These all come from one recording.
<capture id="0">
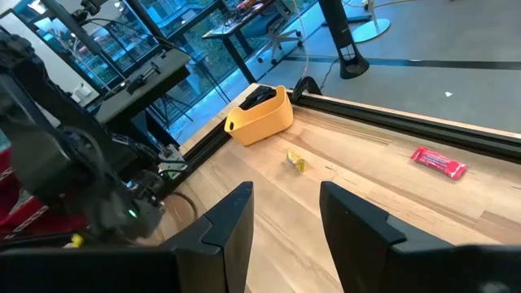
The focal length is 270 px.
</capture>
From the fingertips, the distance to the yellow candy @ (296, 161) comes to 360 mm.
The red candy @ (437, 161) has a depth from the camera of 339 mm.
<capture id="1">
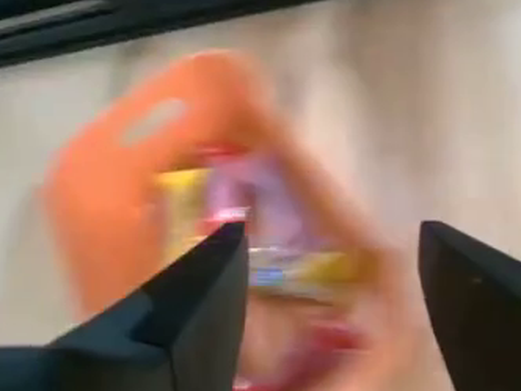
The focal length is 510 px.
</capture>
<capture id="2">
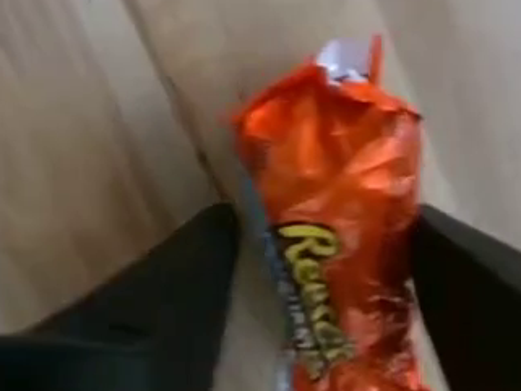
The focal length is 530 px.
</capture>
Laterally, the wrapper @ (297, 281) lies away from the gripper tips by 7 mm to the left.
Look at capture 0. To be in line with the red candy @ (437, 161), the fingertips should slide 209 mm to the right.
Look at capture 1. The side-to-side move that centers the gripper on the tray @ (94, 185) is 101 mm to the left.
